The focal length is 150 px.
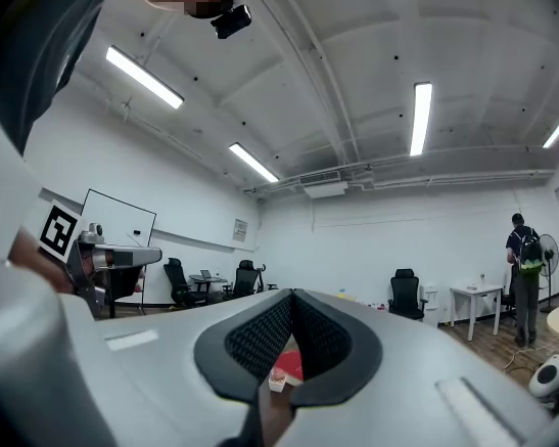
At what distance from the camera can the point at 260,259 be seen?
4.475m

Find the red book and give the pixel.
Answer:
(288, 365)

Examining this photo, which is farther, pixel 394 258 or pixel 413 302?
pixel 394 258

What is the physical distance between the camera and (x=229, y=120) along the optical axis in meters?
2.410

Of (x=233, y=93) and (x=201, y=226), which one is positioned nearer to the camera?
(x=233, y=93)

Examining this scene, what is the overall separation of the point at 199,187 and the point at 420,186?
16.408ft

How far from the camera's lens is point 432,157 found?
224.0 cm

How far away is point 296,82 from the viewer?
1609 mm

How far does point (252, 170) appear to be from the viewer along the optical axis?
3.819 meters

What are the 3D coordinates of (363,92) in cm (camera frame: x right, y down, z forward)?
(124.8, -201.4, 169.2)

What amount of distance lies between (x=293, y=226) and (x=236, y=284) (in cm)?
204.6

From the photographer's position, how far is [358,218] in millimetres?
3225

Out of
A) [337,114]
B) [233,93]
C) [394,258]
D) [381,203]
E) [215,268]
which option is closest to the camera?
[233,93]

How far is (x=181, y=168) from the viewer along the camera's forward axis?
295.8cm

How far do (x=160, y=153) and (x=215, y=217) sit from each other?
1848 mm

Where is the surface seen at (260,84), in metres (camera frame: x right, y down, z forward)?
(-0.333, -2.037, 1.784)

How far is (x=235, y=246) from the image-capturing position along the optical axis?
4.111 meters

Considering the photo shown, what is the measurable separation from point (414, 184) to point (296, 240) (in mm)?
2995
